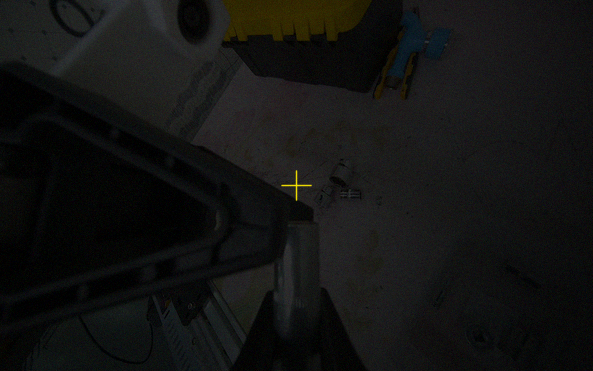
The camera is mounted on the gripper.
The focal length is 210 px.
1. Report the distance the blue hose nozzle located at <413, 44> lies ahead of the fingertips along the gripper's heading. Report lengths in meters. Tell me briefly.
The blue hose nozzle located at <413, 44>: 0.312 m.
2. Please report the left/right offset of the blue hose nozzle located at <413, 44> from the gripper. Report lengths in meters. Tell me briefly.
Best guess: 0.182 m right.
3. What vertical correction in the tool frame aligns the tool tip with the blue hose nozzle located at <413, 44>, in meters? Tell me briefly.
Around 0.121 m up, I think.
